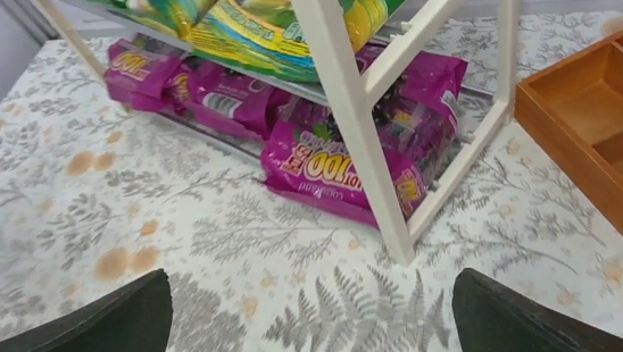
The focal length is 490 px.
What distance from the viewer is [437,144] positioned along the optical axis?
16.00 inches

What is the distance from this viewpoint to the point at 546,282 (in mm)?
374

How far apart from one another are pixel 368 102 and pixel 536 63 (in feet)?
0.999

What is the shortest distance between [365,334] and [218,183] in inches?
9.50

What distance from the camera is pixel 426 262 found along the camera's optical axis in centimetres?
41.3

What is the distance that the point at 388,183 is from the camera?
33.3 centimetres

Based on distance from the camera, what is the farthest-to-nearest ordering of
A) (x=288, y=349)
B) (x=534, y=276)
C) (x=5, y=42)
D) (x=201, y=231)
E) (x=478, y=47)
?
1. (x=5, y=42)
2. (x=478, y=47)
3. (x=201, y=231)
4. (x=288, y=349)
5. (x=534, y=276)

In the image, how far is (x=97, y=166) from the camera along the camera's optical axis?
622mm

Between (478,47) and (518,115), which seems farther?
(478,47)

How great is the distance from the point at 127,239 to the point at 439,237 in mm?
332

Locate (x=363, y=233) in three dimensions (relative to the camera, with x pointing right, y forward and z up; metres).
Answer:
(0.047, 0.449, -0.053)

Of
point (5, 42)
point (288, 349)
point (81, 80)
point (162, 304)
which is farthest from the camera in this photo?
point (5, 42)

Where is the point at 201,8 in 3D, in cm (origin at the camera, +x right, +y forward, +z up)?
(-7.7, 35.8, 11.7)

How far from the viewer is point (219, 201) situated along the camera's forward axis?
1.722 feet

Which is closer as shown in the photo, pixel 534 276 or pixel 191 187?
pixel 534 276

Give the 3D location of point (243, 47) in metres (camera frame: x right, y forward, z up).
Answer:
(-0.042, 0.317, 0.080)

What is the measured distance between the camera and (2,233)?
0.603 m

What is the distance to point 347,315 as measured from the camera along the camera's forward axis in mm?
408

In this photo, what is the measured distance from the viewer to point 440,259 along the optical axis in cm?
41.1

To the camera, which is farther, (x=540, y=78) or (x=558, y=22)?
(x=558, y=22)

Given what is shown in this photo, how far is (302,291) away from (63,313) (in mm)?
264

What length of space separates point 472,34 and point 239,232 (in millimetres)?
335

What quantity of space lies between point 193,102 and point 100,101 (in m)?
0.249
